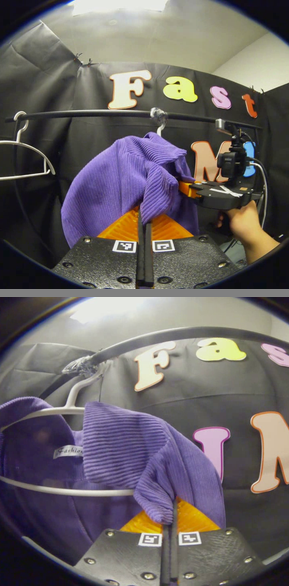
Query: What's the depth of pixel (194, 380) in this frame?
Result: 16.7 inches
Query: Please tell me the depth of pixel (143, 382) as seen from the camera.
Result: 22.5 inches
Query: Is the sweater seen at (136, 457) more in the foreground than pixel (192, 364)?
Result: yes
